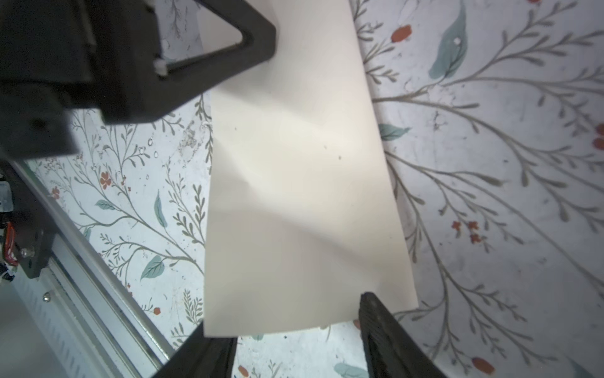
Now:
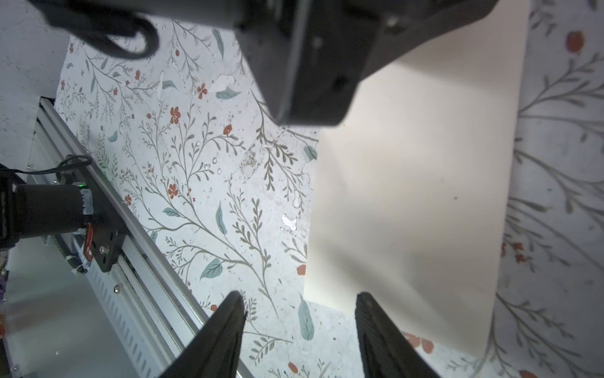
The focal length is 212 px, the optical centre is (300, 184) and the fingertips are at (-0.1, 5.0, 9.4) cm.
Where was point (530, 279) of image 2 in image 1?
[485, 260]
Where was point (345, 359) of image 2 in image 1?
[297, 358]
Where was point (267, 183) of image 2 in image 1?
[209, 166]
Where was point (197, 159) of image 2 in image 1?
[130, 142]
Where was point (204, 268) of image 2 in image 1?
[144, 268]
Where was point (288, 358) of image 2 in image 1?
[238, 361]
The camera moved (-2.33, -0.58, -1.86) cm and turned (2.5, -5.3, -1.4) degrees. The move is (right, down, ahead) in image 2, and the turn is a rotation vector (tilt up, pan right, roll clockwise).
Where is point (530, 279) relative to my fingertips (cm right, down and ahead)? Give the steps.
Same point in image 1: (485, 260)
Lens distortion: small
Without the rotation = (485, 260) rotated by (-2.5, 5.3, 1.4) degrees = (524, 284)
Parallax in x = 524 - 530 = -6 px, too small to triangulate
Depth by eye ≈ 10.3 cm
Right of the camera ≈ 11.3 cm
Down from the camera ≈ 4.4 cm
Offset = (right, down, depth) - fingertips = (11.3, 4.4, 10.3) - (-0.1, 5.0, 9.4) = (11.4, -0.6, 0.9) cm
Between the fingers? no
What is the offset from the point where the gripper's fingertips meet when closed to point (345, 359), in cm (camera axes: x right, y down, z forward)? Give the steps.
Same point in image 1: (297, 358)
Lens distortion: small
Without the rotation = (297, 358) rotated by (-2.5, 5.3, 1.4) degrees = (312, 375)
Parallax in x = 312 - 345 = -33 px
Pixels from centre = 312 - 300 = 12 px
Depth = (focal length · move right - pixels from centre · move ahead) / parallax = (212 · (-2.33) - 12 · (-1.86)) / (-33) = (-493.96 - (-22.32)) / (-33) = -471.64 / (-33) = 14.3 cm
Right of the camera ≈ 3.0 cm
Down from the camera ≈ 11.1 cm
Offset = (right, down, depth) - fingertips = (3.0, 11.1, 14.3) - (-0.1, 5.0, 9.4) = (3.1, 6.1, 4.9) cm
Between the fingers? no
